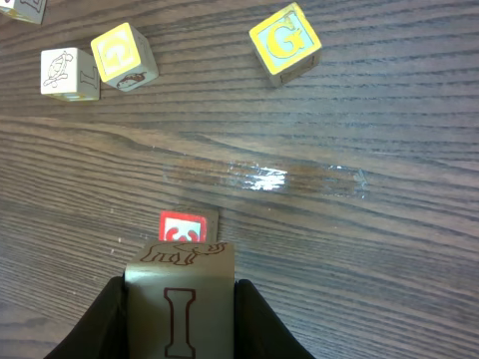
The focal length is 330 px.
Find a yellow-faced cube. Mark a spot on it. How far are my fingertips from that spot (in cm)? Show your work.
Where the fingertips would meet: pixel (190, 297), depth: about 9.5 cm
Yellow-faced cube: pixel (286, 43), depth: about 17.5 cm
Forward = object depth - fingertip depth = 17.5 - 9.5 = 8.0 cm
Right of the fingertips: about 5.2 cm
Down from the fingertips: about -10.8 cm
Distance = sqrt(forward^2 + right^2 + down^2) = sqrt(8.0^2 + 5.2^2 + (-10.8)^2) = 14.4 cm
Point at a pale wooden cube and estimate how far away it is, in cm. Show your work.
Position in the image: (127, 65)
Edges: (111, 30), (136, 87)
Size in the image = sqrt((136 - 111)^2 + (87 - 30)^2) = 62 px
Real size: about 4.0 cm
Depth = focal length * real size / size in the image = 330 * 4.0 / 62 = 21.3 cm
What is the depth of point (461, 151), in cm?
17.7
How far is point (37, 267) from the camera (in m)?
0.27
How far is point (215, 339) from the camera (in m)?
0.08
